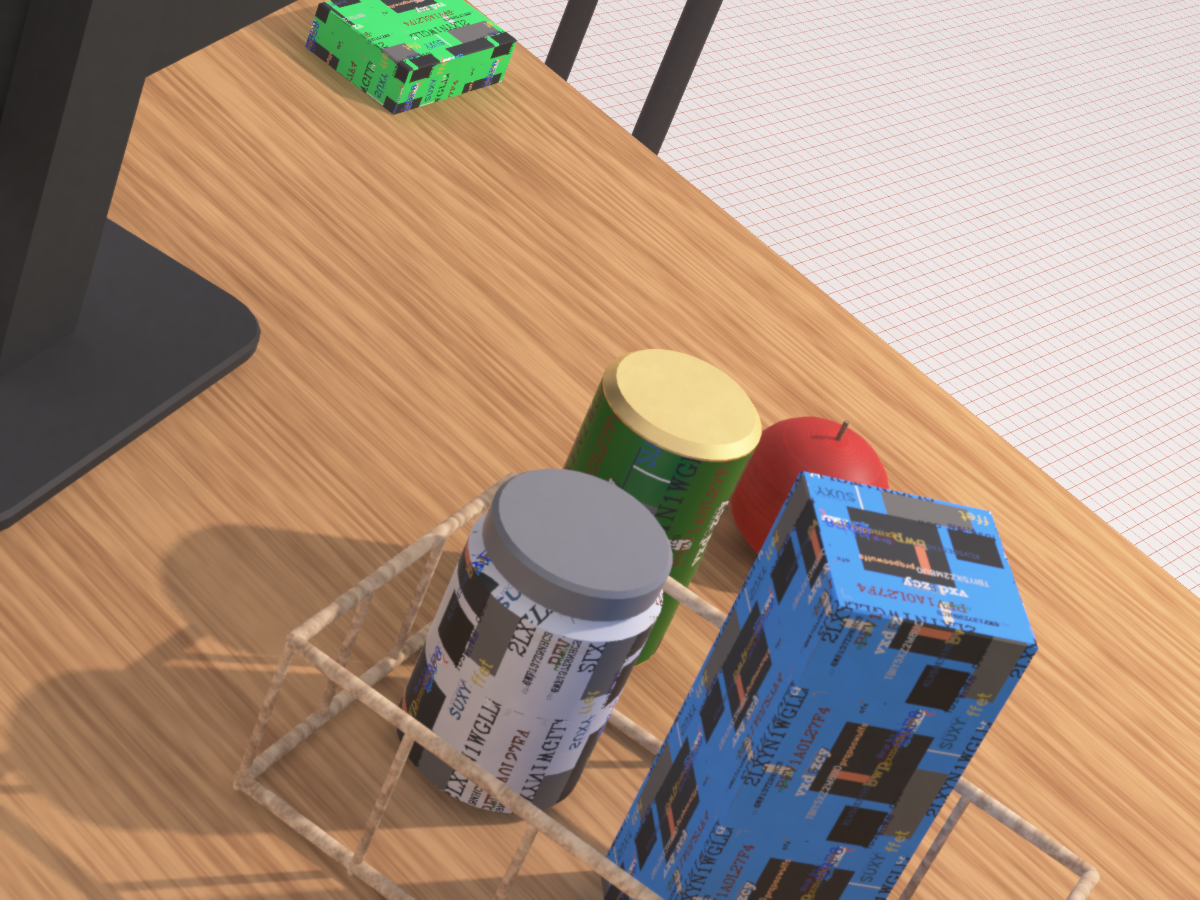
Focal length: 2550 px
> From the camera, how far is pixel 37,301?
Estimated at 1.030 m.
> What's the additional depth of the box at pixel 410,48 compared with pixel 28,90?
Estimated 0.368 m.
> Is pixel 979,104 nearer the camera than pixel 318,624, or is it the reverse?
Pixel 318,624 is nearer the lens.
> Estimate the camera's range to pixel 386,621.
I'd say 1.020 m.
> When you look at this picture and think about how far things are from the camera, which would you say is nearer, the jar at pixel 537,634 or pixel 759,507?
the jar at pixel 537,634
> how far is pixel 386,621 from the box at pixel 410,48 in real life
They're about 0.418 m apart.
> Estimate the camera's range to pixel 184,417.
Roughly 1.076 m from the viewpoint.
